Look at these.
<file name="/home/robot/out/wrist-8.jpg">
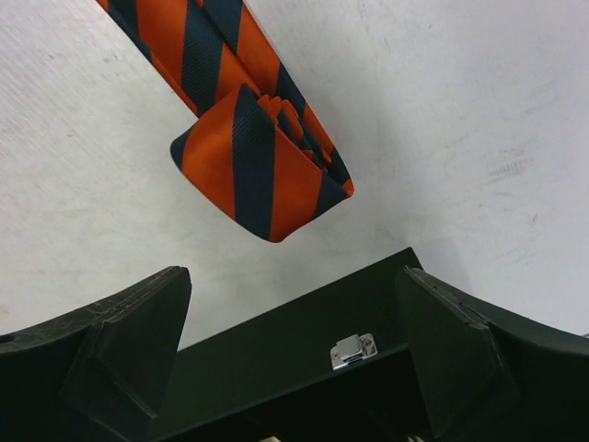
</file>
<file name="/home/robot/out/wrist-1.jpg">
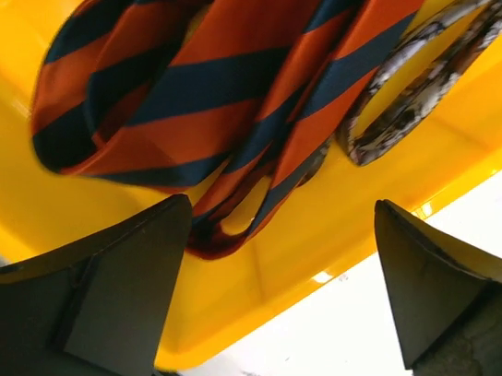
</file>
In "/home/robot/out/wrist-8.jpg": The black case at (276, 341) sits fifteen centimetres from the gripper's fingertips.
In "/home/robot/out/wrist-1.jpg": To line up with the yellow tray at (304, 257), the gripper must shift right.
